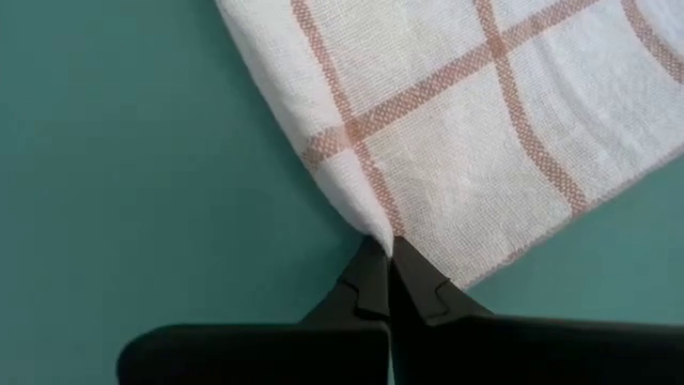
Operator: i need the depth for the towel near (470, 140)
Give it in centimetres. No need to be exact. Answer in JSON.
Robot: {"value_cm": 12}
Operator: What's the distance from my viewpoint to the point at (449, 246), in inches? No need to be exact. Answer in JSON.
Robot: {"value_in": 4}
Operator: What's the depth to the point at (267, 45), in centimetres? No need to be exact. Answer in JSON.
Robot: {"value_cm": 10}
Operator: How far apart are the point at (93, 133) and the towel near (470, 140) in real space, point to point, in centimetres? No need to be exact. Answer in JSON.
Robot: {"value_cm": 12}
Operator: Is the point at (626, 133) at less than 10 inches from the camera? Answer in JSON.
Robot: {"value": true}
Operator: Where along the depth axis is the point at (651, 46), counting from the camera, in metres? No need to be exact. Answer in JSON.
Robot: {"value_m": 0.12}
